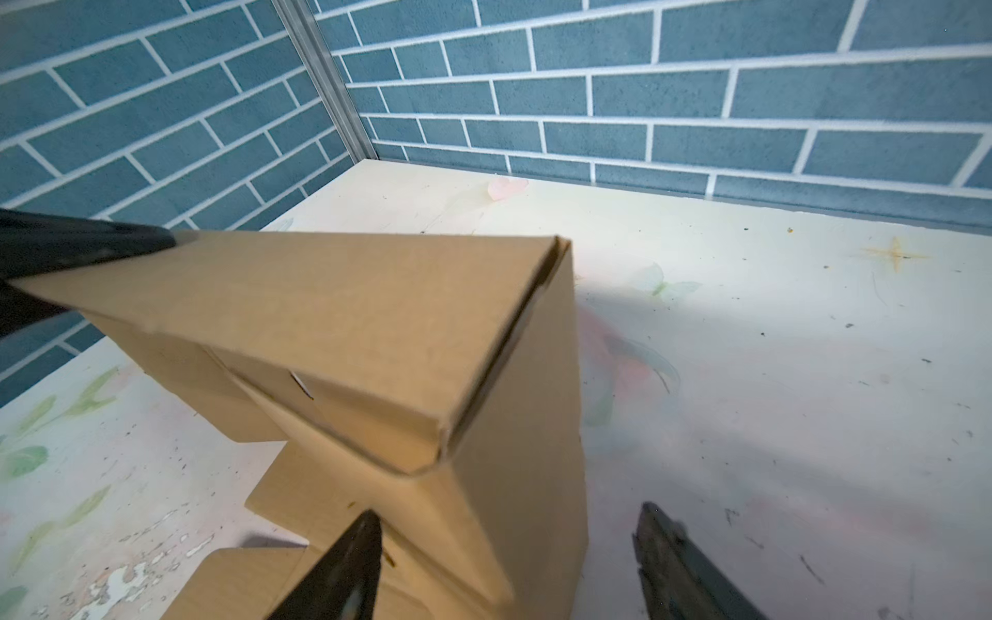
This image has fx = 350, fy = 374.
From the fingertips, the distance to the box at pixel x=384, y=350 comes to 6.1 cm.
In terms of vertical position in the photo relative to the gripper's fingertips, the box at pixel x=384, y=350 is further up.
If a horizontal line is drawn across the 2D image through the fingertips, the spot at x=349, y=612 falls below it.
